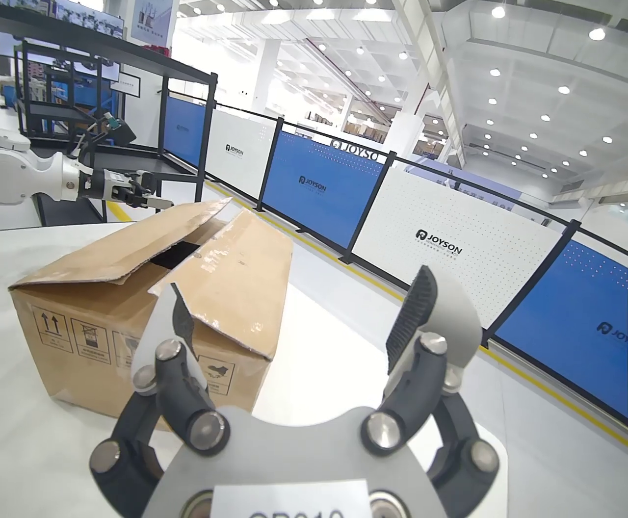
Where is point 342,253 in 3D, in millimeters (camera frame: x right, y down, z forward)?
(444, -98, 2731)

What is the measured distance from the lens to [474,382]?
4.924 feet

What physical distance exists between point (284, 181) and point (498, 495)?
10.158 feet

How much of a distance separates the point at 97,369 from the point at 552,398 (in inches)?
103.96

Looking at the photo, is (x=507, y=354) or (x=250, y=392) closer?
(x=250, y=392)

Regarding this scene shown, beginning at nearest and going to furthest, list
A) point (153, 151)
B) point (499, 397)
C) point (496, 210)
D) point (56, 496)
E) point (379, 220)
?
1. point (56, 496)
2. point (153, 151)
3. point (499, 397)
4. point (496, 210)
5. point (379, 220)

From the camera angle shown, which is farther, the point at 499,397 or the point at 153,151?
the point at 499,397

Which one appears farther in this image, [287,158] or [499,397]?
[287,158]

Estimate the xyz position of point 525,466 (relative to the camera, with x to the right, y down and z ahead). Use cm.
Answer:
(111.4, 99.6, 105.9)

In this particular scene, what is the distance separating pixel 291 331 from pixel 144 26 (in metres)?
4.478

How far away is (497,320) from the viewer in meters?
1.929

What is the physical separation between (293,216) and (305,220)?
0.202m

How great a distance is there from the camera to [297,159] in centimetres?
286.6

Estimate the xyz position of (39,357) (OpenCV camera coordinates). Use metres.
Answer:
(-0.259, 0.091, 0.223)

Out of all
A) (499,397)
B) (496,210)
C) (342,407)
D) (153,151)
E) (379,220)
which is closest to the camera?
(342,407)

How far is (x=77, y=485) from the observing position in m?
0.212

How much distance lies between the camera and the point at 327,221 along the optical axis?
110.14 inches

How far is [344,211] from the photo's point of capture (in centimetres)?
263.6

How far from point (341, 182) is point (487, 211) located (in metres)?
1.400

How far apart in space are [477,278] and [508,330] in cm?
48.6

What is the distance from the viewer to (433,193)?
2.070 m

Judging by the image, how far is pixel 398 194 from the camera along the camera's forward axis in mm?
2262

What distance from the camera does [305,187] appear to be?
9.431ft
